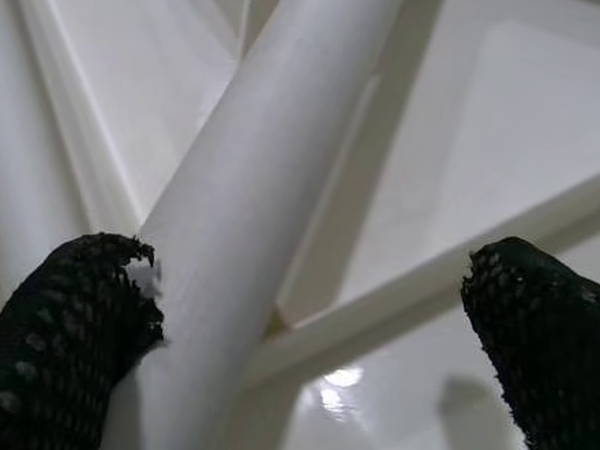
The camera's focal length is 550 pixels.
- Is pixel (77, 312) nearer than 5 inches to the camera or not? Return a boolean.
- True
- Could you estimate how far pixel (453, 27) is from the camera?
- 8.4 inches.
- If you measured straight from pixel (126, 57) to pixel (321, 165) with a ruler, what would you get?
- 4.8 inches.
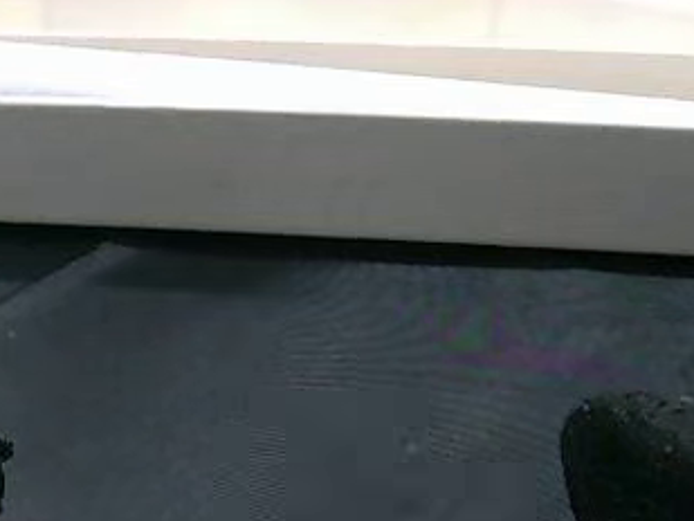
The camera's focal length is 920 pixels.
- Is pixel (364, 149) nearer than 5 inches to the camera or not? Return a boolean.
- False
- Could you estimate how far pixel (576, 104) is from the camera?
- 9.5 inches.
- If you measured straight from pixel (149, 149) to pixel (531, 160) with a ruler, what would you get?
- 3.6 inches.
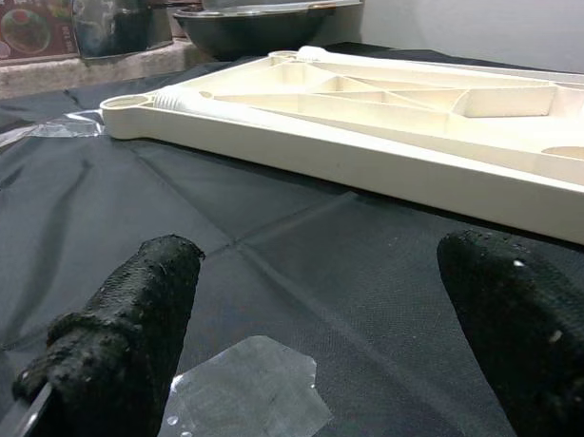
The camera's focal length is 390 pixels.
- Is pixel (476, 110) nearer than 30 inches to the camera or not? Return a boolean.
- True
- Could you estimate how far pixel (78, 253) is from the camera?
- 9.8 inches.
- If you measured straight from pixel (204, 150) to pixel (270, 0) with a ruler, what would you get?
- 21.1 inches.
